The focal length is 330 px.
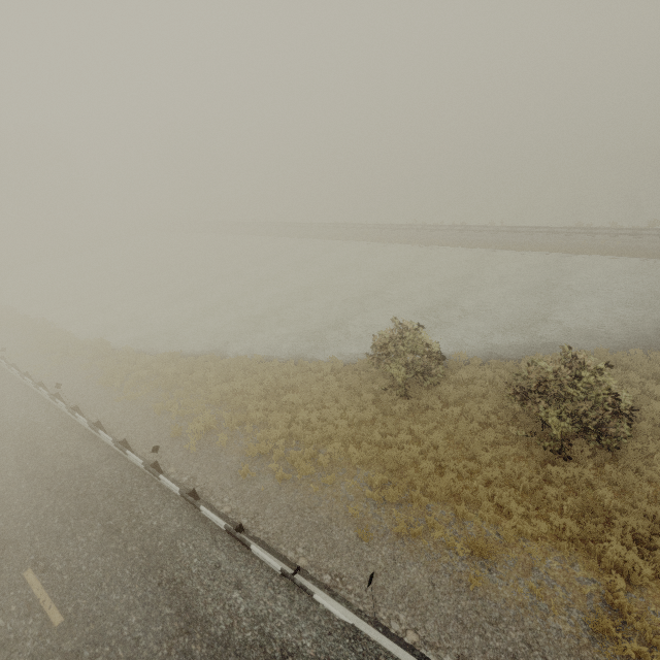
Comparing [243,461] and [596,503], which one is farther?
[243,461]

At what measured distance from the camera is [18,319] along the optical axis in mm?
26641

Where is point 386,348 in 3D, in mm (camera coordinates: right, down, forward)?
(2109, 677, 12383)

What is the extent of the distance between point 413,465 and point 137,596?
27.1ft

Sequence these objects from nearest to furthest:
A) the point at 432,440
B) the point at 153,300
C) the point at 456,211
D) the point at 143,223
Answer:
the point at 432,440 < the point at 153,300 < the point at 456,211 < the point at 143,223

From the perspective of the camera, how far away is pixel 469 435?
11250 millimetres

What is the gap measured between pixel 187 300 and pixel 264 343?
1225 cm

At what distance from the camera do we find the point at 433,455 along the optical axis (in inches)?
420

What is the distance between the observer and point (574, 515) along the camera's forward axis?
29.2 feet

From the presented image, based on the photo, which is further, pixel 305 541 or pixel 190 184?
pixel 190 184

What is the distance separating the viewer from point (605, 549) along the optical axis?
7930 millimetres

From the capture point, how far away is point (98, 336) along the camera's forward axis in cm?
2330

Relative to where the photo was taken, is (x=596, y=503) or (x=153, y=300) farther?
(x=153, y=300)

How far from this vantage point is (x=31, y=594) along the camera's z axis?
27.8 feet

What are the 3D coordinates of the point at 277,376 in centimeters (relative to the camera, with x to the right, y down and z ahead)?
(-248, 223, 1570)

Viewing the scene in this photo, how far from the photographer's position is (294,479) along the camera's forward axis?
10820mm

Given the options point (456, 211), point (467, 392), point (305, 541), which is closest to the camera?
point (305, 541)

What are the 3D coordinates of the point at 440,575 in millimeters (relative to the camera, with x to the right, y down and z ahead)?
(2677, 5939, 7969)
